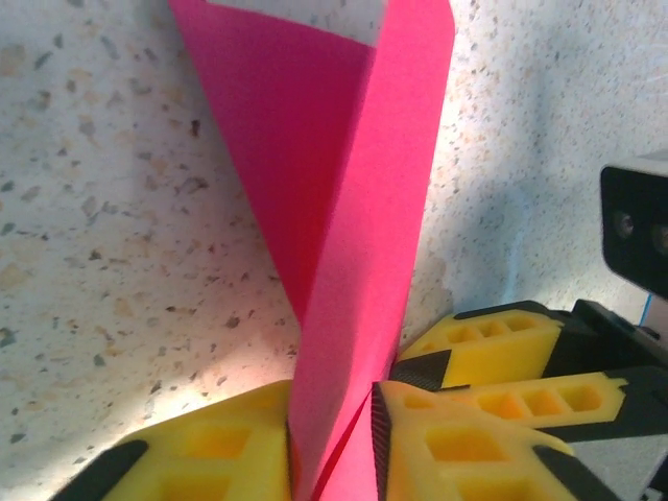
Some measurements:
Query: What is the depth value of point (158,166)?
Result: Maybe 83 millimeters.
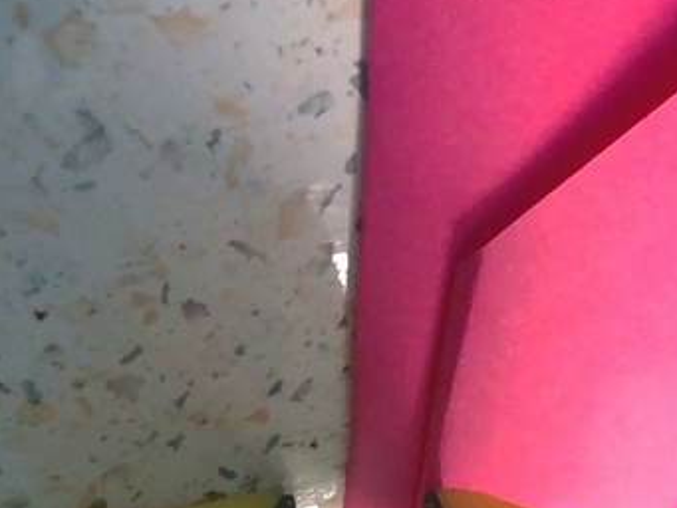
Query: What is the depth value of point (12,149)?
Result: Maybe 63 millimeters.
